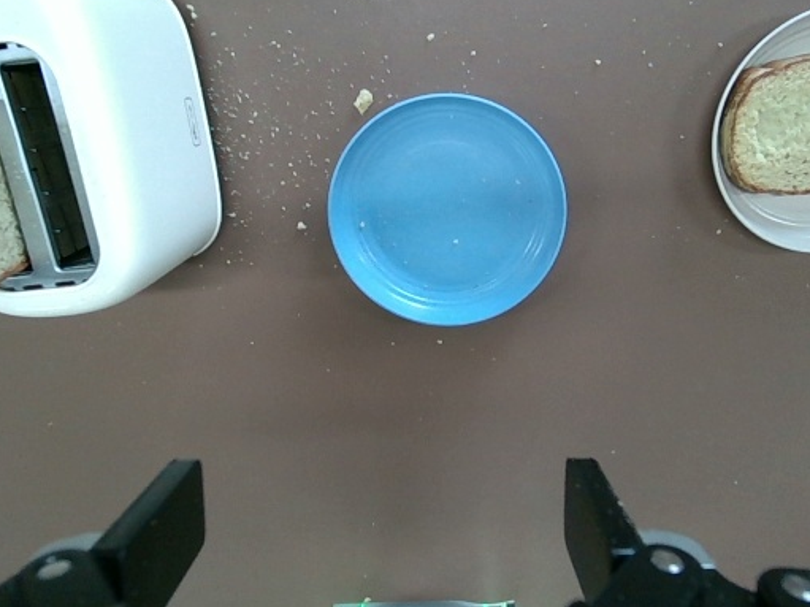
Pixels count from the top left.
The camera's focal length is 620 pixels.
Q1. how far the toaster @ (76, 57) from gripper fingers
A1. 31.9 centimeters

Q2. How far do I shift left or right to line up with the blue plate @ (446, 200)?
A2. Right: 2.7 centimeters

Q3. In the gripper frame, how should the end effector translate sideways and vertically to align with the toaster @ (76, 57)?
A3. Left: 19.3 centimeters, then up: 15.1 centimeters

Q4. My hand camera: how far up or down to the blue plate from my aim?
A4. Up: 6.4 centimeters

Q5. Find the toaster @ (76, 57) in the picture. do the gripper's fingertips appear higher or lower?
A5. Lower

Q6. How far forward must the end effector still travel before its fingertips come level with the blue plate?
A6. 36.9 centimeters

